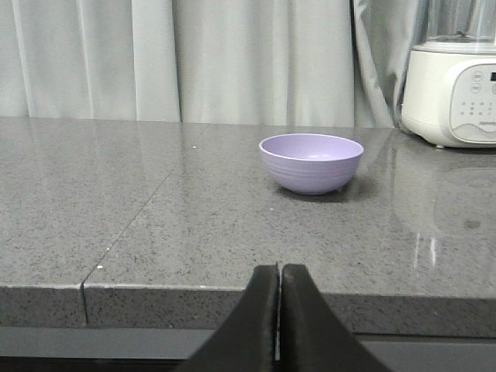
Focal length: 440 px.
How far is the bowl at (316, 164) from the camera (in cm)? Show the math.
Real size: about 11.2 cm
Edge pixels: (266, 164), (357, 164)
Size in the image = 357 - 266 = 91 px
Distance from the camera = focal length * real size / size in the image = 440 * 11.2 / 91 = 54.2 cm
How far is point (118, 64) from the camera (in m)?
0.93
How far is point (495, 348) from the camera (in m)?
0.39
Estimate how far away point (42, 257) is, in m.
0.40
